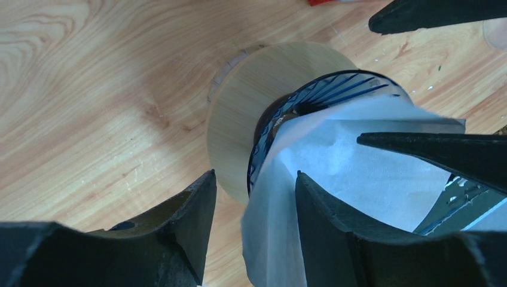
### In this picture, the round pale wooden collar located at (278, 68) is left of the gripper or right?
Right

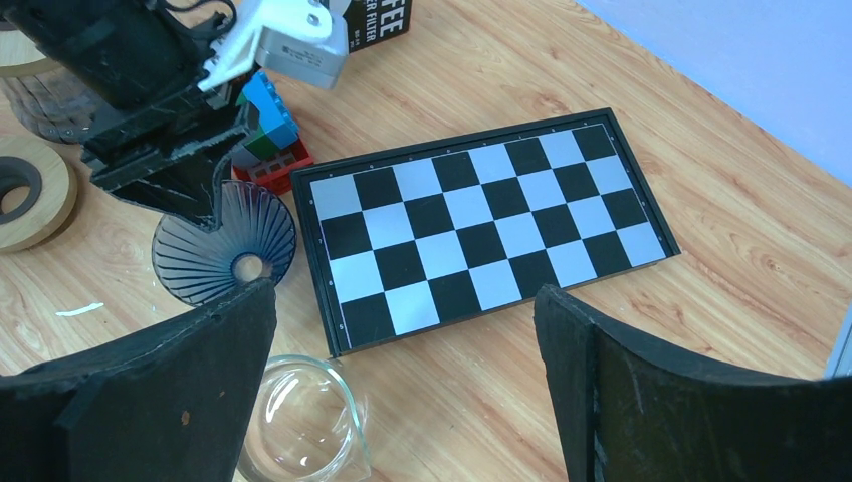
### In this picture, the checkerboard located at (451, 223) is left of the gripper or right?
Right

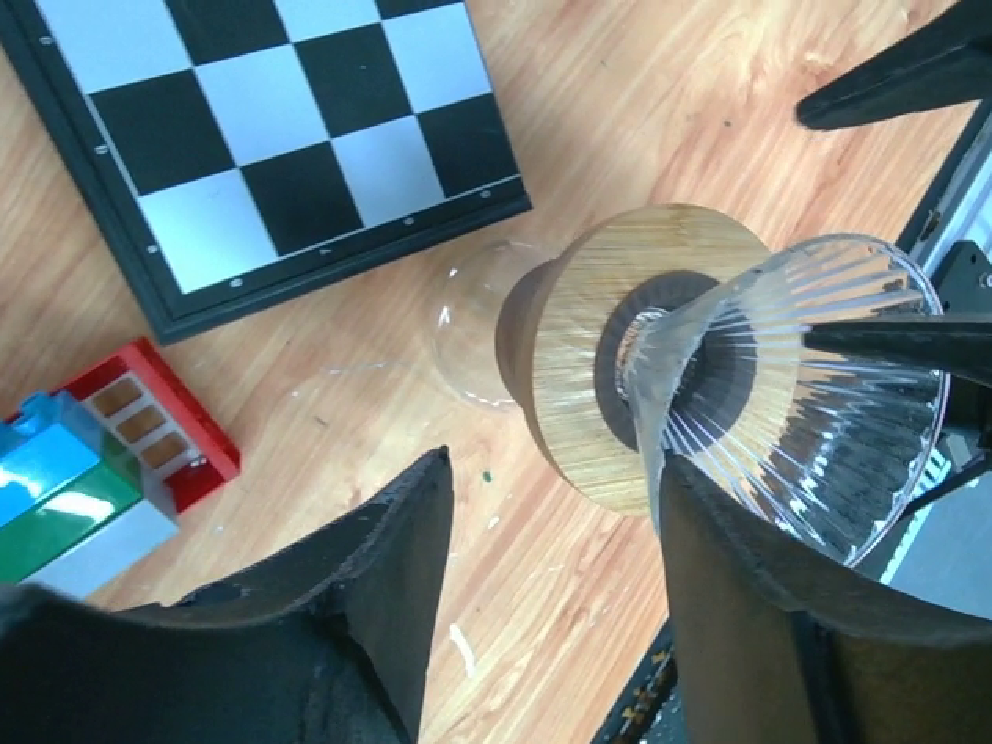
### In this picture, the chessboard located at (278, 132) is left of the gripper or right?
Left

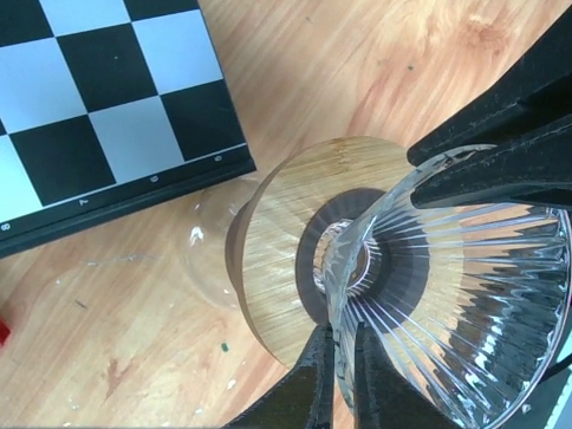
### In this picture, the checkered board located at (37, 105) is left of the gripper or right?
Left

